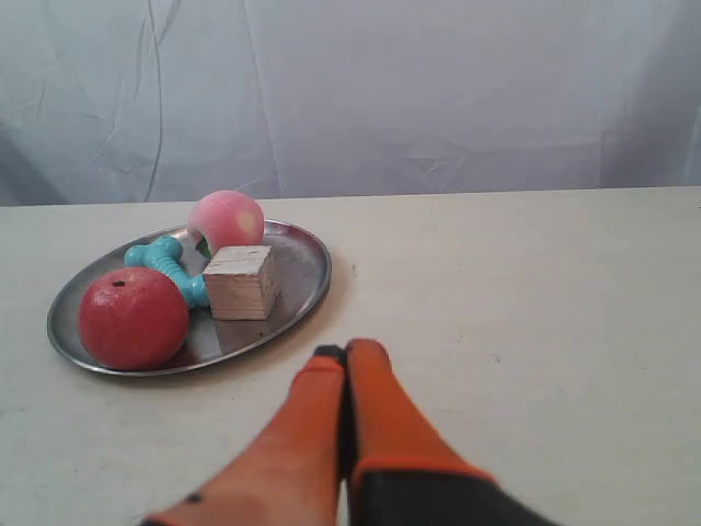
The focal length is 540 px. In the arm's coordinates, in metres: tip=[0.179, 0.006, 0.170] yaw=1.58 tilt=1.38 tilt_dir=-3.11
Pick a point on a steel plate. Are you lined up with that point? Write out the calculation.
Steel plate: pixel (301, 287)
Going straight down, the gripper lands: below the image
Error right in the image: about -0.066 m
Error up in the image: about 0.343 m
Image right, in the arm's axes = (cos(yaw), sin(yaw)) = (cos(1.58), sin(1.58)) = (-0.009, 1.000)
Image up, in the arm's axes = (-sin(yaw), cos(yaw)) = (-1.000, -0.009)
Move = error right * image right + error up * image up = -0.066 * (-0.009, 1.000) + 0.343 * (-1.000, -0.009) = (-0.342, -0.069) m
Target = tip + move = (0.179, 0.006) + (-0.342, -0.069) = (-0.163, -0.063) m
Length of the move = sqrt((-0.342)^2 + (-0.069)^2) = 0.349 m
Lined up (within 0.02 m)? 0.349 >= 0.02, so no
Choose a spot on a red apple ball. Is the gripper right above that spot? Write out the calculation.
Red apple ball: pixel (133, 318)
Going straight down, the gripper lands: below the image
Error right in the image: about -0.178 m
Error up in the image: about 0.237 m
Image right, in the arm's axes = (cos(yaw), sin(yaw)) = (cos(1.58), sin(1.58)) = (-0.009, 1.000)
Image up, in the arm's axes = (-sin(yaw), cos(yaw)) = (-1.000, -0.009)
Move = error right * image right + error up * image up = -0.178 * (-0.009, 1.000) + 0.237 * (-1.000, -0.009) = (-0.235, -0.180) m
Target = tip + move = (0.179, 0.006) + (-0.235, -0.180) = (-0.056, -0.174) m
Length of the move = sqrt((-0.235)^2 + (-0.180)^2) = 0.296 m
Lined up (within 0.02 m)? 0.296 >= 0.02, so no
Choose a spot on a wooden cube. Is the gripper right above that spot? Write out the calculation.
Wooden cube: pixel (239, 281)
Going straight down, the gripper lands: below the image
Error right in the image: about -0.111 m
Error up in the image: about 0.299 m
Image right, in the arm's axes = (cos(yaw), sin(yaw)) = (cos(1.58), sin(1.58)) = (-0.009, 1.000)
Image up, in the arm's axes = (-sin(yaw), cos(yaw)) = (-1.000, -0.009)
Move = error right * image right + error up * image up = -0.111 * (-0.009, 1.000) + 0.299 * (-1.000, -0.009) = (-0.298, -0.114) m
Target = tip + move = (0.179, 0.006) + (-0.298, -0.114) = (-0.119, -0.108) m
Length of the move = sqrt((-0.298)^2 + (-0.114)^2) = 0.319 m
Lined up (within 0.02 m)? 0.319 >= 0.02, so no
